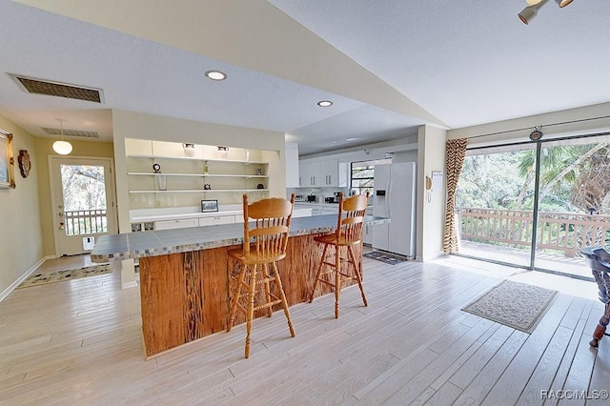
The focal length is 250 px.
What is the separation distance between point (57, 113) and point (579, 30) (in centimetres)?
549

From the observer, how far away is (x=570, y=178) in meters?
4.27

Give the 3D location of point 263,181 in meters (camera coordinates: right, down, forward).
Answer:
(-0.82, -0.42, 5.01)

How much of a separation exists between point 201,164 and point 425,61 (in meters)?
3.68

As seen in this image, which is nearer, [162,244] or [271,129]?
[162,244]

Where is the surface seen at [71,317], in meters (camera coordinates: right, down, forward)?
(-2.35, 1.15, 2.55)

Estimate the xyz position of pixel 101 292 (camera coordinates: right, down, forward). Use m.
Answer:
(-2.55, 1.12, 3.18)

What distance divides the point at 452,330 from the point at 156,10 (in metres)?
3.46

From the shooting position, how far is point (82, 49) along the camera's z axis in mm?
1784

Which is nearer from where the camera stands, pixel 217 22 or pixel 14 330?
pixel 217 22

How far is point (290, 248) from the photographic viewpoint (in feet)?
8.79

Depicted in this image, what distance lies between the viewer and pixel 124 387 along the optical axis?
1.65 m

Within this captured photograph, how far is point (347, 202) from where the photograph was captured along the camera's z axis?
2.45 m

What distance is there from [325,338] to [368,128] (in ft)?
11.6

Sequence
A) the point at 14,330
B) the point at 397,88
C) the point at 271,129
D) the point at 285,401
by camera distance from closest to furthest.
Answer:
the point at 285,401 < the point at 14,330 < the point at 397,88 < the point at 271,129

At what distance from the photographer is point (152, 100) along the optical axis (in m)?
2.81

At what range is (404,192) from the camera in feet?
15.0

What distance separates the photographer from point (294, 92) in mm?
2635

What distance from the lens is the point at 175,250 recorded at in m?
1.78

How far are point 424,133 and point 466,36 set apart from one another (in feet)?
6.90

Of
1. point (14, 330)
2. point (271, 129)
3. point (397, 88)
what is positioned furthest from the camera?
point (271, 129)

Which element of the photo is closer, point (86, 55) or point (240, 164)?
point (86, 55)

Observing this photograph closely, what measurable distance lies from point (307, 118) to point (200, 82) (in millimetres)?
1602
